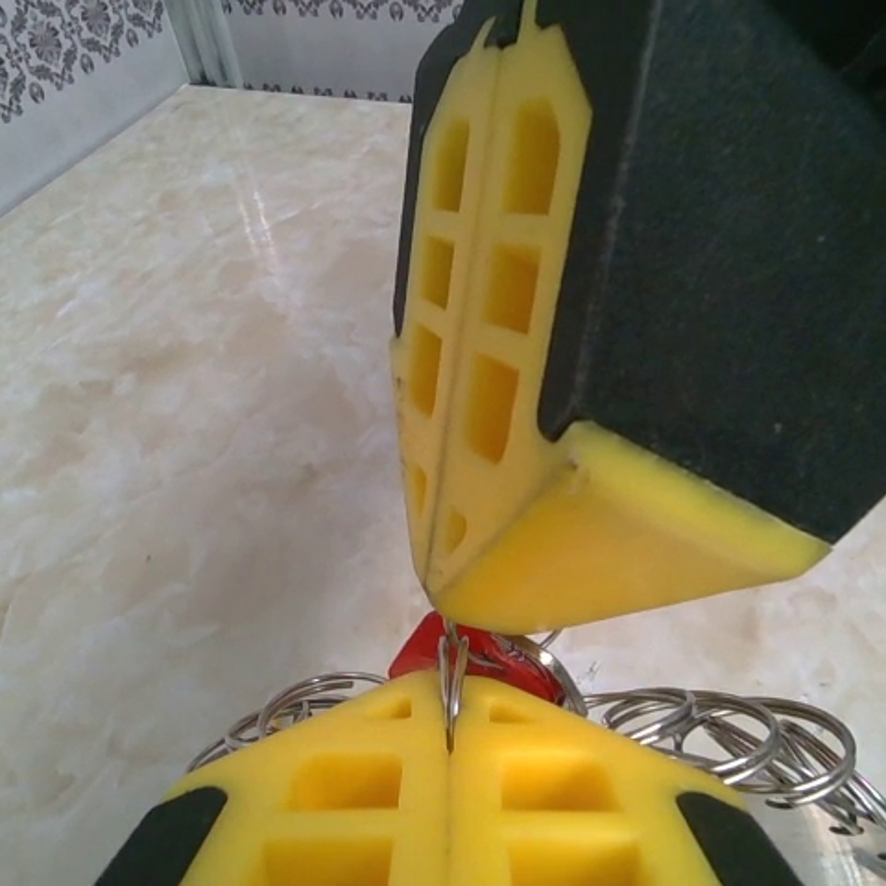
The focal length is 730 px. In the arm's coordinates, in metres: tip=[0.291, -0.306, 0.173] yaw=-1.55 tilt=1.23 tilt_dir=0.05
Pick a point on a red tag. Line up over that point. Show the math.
Red tag: at (477, 650)
Going straight down, the gripper lands at: (451, 714)
Error right in the picture ≈ 0.003 m
Error up in the picture ≈ 0.008 m
Picture right, in the arm's axes = (cos(yaw), sin(yaw)) = (cos(-1.55), sin(-1.55)) = (0.021, -1.000)
Picture up, in the arm's axes = (-sin(yaw), cos(yaw)) = (1.000, 0.021)
Move = error right × picture right + error up × picture up = 0.003 × (0.021, -1.000) + 0.008 × (1.000, 0.021) = (0.008, -0.003) m
New position = tip + move = (0.291, -0.306) + (0.008, -0.003) = (0.299, -0.309) m
Distance to move = √(0.008² + (-0.003)²) = 0.009 m
Lined up to begin with (within 0.02 m)? 0.009 < 0.02, so yes
